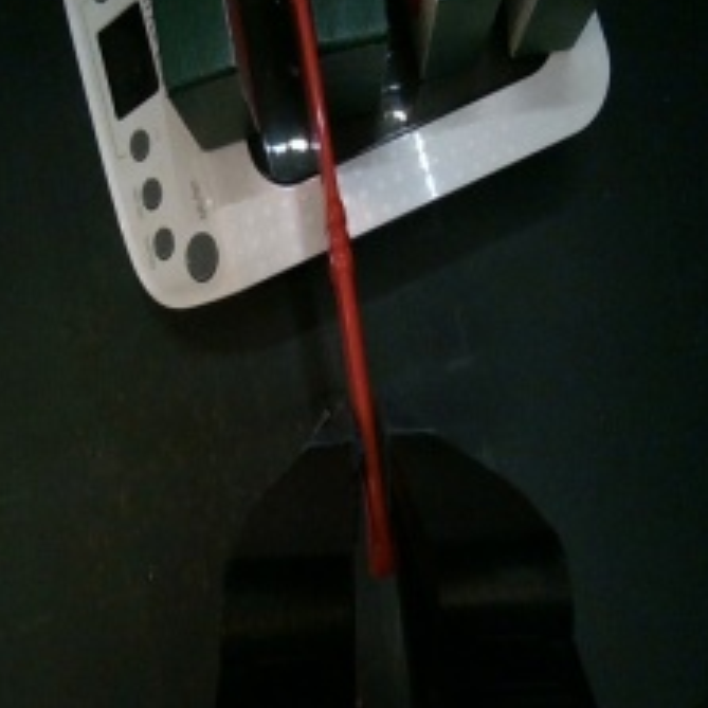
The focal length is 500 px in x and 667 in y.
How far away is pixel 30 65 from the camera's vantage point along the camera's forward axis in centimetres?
22.1

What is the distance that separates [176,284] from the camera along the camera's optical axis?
18.8 cm

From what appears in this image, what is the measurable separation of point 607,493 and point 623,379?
0.036 meters

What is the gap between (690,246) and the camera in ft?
0.705

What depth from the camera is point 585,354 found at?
8.31 inches

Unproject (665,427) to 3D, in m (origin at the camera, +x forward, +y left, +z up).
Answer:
(0.209, -0.130, -0.023)

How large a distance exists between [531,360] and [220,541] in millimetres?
142

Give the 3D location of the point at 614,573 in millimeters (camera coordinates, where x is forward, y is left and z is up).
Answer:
(204, -107, -67)

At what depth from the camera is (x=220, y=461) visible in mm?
208

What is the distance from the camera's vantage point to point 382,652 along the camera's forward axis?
0.202 metres

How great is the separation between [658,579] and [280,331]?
17.4cm

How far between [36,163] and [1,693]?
0.555ft

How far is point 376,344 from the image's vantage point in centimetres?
21.0

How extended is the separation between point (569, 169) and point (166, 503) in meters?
0.203

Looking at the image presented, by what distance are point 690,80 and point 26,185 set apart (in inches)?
11.66

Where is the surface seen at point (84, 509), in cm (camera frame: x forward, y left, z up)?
(20.6, 11.4, -4.9)

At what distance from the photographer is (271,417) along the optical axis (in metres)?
0.209

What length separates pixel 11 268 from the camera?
0.214 m
